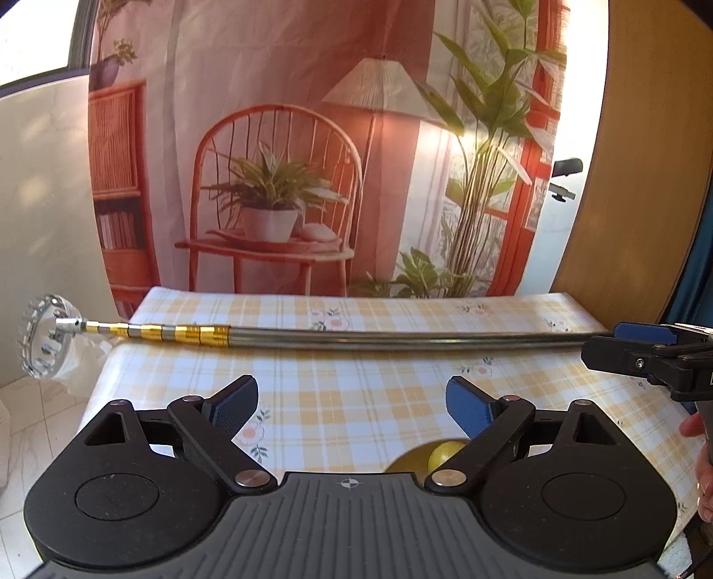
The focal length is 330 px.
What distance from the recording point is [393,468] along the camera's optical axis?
278mm

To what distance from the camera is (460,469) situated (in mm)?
63

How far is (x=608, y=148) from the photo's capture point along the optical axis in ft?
1.728

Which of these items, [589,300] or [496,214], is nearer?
[589,300]

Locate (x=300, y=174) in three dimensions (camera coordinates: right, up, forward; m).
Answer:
(-0.114, 0.291, 0.724)

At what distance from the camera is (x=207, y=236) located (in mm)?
786

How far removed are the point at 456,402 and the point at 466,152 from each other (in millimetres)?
743

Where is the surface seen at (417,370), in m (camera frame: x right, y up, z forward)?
(0.090, -0.092, 0.438)

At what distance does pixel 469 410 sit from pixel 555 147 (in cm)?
88.1

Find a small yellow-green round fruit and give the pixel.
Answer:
(446, 454)

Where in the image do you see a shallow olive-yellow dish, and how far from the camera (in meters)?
(406,463), 0.287 meters

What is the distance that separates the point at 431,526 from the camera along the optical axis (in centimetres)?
4.7

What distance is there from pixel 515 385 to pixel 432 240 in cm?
49.4

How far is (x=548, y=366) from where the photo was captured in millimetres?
461

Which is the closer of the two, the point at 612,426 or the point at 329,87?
the point at 612,426

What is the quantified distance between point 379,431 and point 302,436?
83 millimetres

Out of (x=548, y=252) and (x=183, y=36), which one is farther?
(x=548, y=252)

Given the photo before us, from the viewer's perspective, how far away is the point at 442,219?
803 millimetres

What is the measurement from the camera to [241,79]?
1.928 ft
